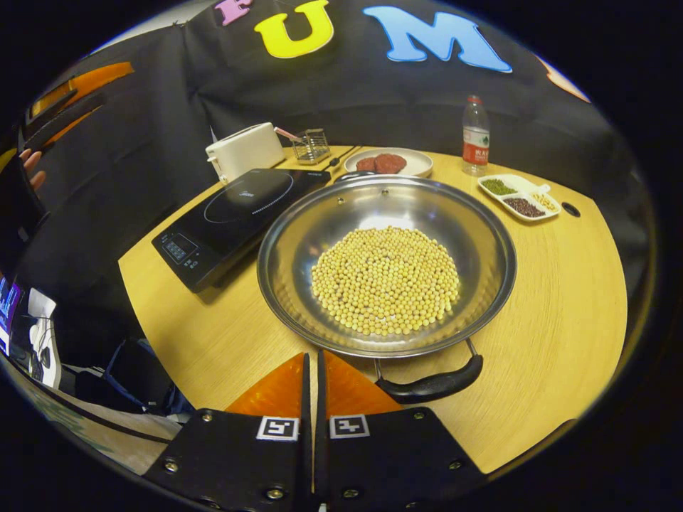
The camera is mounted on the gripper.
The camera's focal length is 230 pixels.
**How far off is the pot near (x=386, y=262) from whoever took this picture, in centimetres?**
27.4 cm

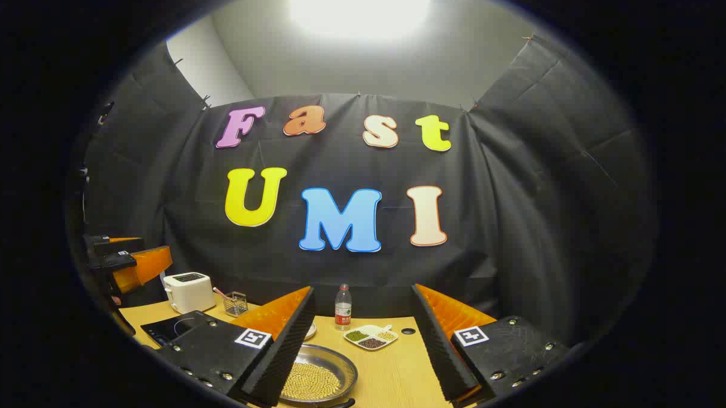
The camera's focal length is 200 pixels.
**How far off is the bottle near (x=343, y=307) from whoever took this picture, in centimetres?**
59.8 cm

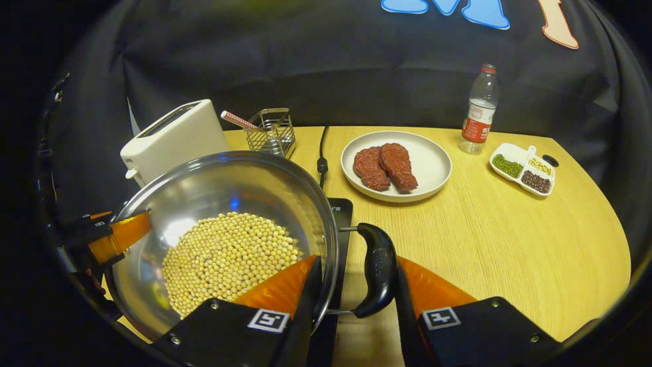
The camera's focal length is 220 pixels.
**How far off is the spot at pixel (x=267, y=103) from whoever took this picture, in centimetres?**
50.8 cm

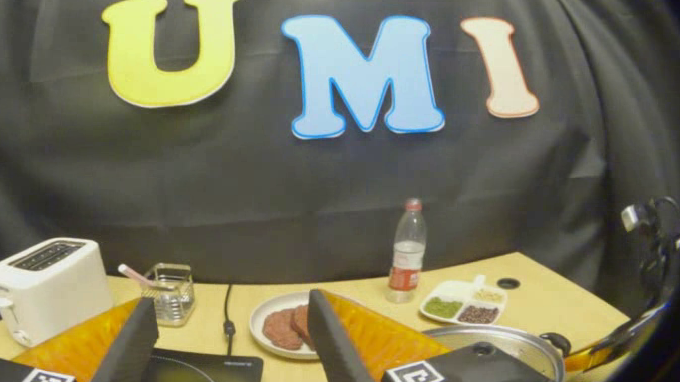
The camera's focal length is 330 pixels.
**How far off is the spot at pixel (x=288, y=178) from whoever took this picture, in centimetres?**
65.8 cm

